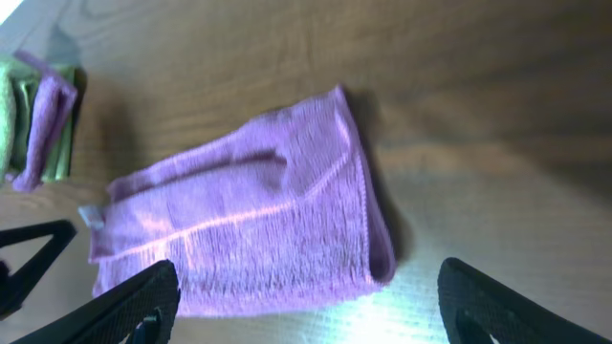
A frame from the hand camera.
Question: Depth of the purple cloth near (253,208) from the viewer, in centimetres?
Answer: 20.2 cm

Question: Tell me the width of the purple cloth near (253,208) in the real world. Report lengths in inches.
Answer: 5.3 in

